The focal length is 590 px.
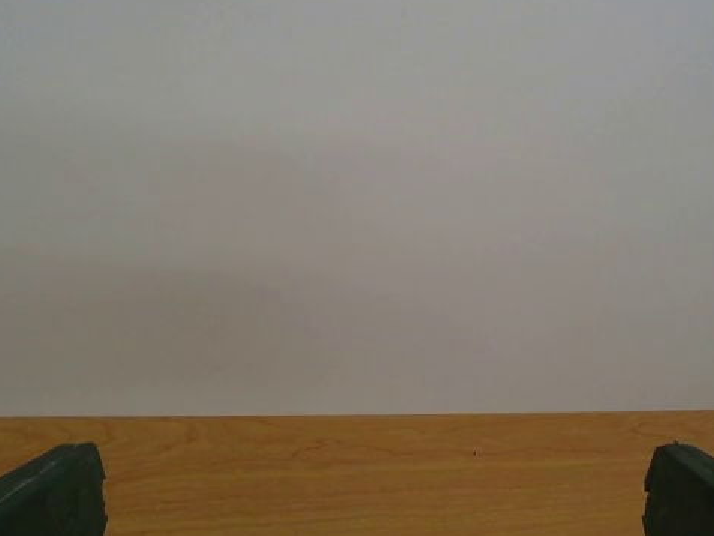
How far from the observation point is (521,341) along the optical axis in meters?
0.510

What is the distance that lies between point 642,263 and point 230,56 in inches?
14.35

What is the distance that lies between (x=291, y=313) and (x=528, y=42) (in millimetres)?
254

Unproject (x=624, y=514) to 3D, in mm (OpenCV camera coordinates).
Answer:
(225, 207, 483)

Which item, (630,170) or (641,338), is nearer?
(630,170)

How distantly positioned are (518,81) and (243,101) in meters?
0.179

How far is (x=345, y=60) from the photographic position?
14.21 inches

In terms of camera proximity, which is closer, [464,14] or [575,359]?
[464,14]

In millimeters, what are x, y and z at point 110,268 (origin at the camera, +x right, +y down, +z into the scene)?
(-171, 0, 411)

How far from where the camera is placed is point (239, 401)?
1.628 feet

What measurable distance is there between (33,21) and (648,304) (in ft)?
1.654

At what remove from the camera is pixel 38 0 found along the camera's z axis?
31.7 cm

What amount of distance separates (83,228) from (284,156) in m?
0.142

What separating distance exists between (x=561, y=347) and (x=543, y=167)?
0.182 m

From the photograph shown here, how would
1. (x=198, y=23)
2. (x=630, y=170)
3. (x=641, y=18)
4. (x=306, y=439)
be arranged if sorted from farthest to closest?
(x=306, y=439) > (x=630, y=170) > (x=641, y=18) > (x=198, y=23)

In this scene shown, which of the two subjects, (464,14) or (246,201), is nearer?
(464,14)

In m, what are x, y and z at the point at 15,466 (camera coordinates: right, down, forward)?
(-0.246, 0.143, 0.425)

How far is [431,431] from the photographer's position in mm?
516

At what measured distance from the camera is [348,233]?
1.396 feet

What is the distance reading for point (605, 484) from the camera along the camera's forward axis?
0.504m

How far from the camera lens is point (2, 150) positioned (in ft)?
1.174

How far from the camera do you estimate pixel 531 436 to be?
1.748 feet

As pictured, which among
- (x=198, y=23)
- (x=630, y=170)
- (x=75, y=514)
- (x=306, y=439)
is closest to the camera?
(x=75, y=514)
